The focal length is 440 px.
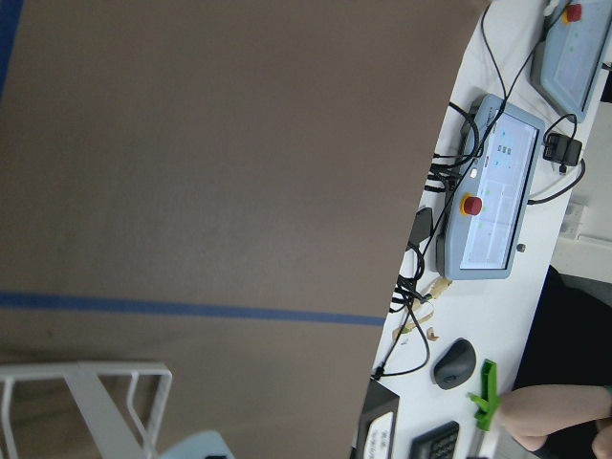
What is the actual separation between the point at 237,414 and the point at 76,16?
1.094 feet

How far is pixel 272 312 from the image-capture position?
0.400 meters

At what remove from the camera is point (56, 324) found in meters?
0.287

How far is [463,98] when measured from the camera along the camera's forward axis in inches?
26.55

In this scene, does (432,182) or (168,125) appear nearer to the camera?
(168,125)

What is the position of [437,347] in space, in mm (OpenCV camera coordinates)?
(234, 214, 793)

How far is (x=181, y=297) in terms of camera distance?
13.38 inches

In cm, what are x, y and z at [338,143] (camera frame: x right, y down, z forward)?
(2.9, -7.7, 40.5)

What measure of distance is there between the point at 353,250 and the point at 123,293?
22.5 cm

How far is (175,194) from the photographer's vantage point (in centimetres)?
31.9

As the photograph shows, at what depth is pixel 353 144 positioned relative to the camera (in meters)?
0.418

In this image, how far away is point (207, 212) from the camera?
33.8 cm

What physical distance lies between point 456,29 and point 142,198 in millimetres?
374

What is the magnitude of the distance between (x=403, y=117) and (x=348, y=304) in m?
0.201

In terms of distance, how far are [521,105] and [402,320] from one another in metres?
0.443

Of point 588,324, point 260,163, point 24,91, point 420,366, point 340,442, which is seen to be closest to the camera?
point 24,91

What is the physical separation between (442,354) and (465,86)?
46.6 centimetres

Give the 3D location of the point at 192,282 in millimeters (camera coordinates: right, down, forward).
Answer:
(-89, 42, 343)

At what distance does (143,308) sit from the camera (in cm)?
32.3

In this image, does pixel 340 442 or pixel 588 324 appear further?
pixel 588 324

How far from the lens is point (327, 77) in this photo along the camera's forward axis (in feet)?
1.249

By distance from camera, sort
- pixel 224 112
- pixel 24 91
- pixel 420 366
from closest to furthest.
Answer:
pixel 24 91 < pixel 224 112 < pixel 420 366

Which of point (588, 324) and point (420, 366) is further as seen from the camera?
point (588, 324)
